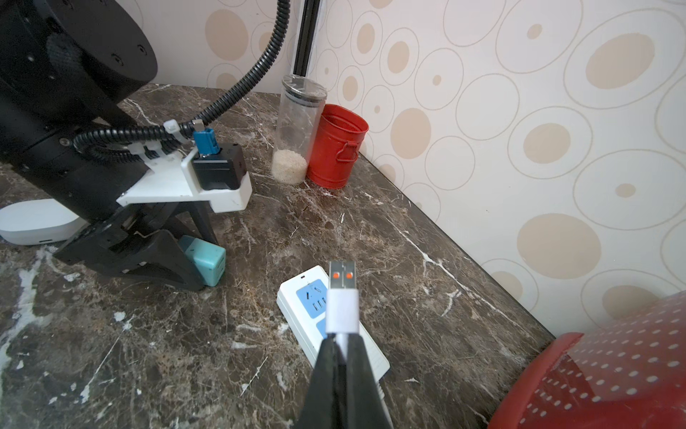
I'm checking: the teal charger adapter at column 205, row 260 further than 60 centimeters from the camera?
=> no
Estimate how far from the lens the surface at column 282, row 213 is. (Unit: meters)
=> 0.377 meters
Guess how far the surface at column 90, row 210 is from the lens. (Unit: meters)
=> 0.179 meters
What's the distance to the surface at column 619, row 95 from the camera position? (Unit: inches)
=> 12.5 inches
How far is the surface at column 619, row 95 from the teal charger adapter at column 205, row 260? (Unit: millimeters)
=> 544 millimeters
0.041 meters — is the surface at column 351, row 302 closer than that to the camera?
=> no
